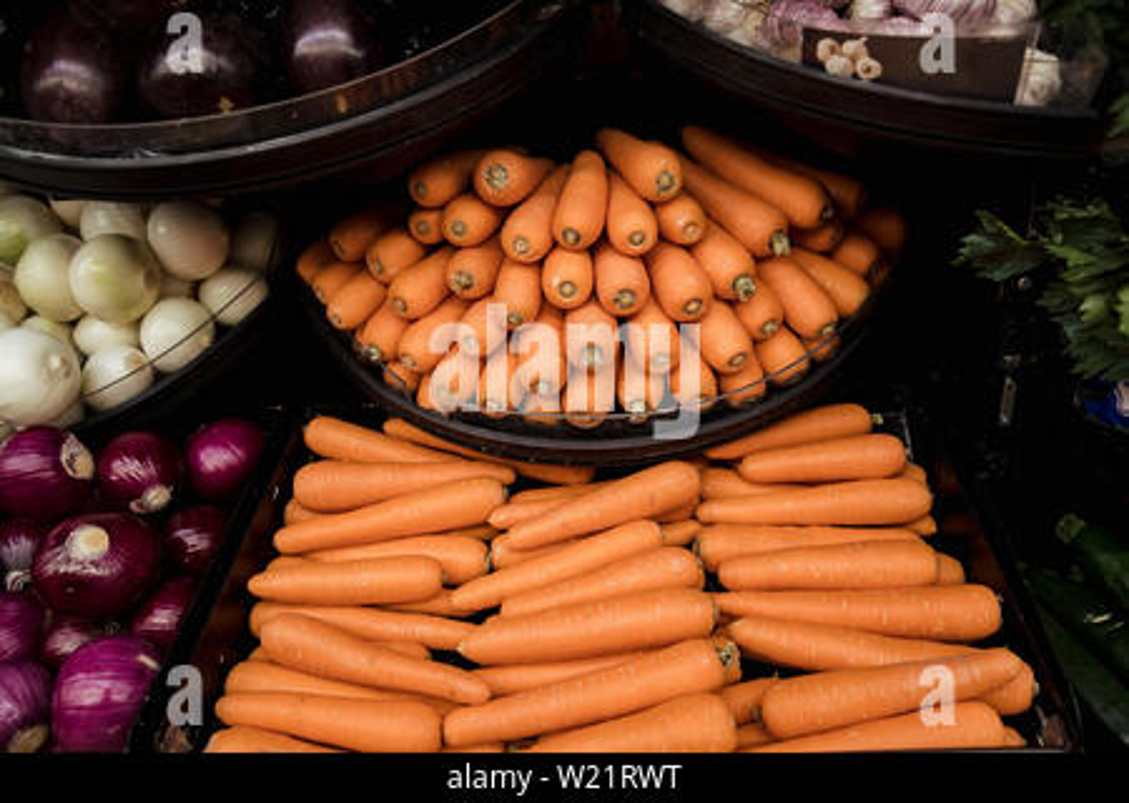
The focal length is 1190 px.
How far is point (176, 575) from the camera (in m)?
0.89
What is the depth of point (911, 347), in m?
1.01
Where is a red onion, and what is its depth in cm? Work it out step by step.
Pixel: (96, 565)
Edge pixels: (36, 583), (159, 548)
Size in the image = sqrt((159 - 36)**2 + (583 - 548)**2) = 128 px
Physical size ~ 8.8 cm
Distance from the camera = focal length * physical size / size in the image = 1190 * 8.8 / 128 = 81.8 cm
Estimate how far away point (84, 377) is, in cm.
95.2
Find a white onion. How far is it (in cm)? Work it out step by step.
Pixel: (114, 277)
Edge pixels: (76, 254), (154, 302)
Size in the image = sqrt((154 - 76)**2 + (302 - 254)**2) = 92 px
Physical size ~ 7.1 cm
Distance from the camera = focal length * physical size / size in the image = 1190 * 7.1 / 92 = 91.8 cm
